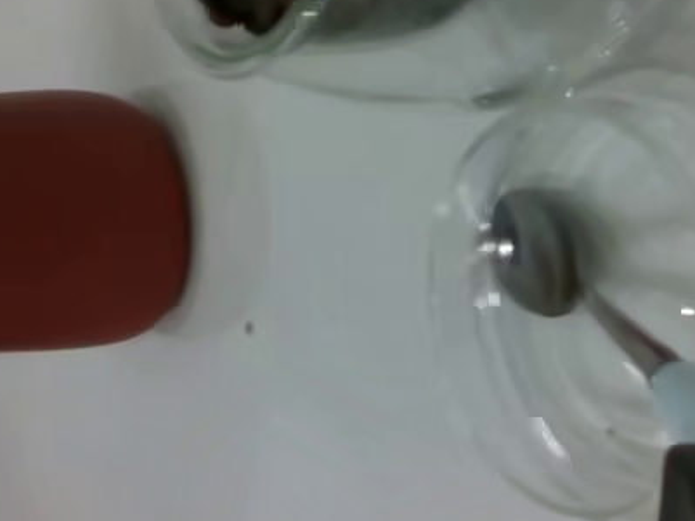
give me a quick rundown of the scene A white surface seen from above, with a dark red rounded object at the left edge and a clear bowl holding a metal utensil on the right. More clear glassware sits along the top, with something dark inside one piece. The image is a bit blurry.
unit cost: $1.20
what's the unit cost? The unit cost is $1.20.
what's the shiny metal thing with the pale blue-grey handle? It's a spoon.
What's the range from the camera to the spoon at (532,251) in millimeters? 216 mm
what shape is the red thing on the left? blocky with rounded corners
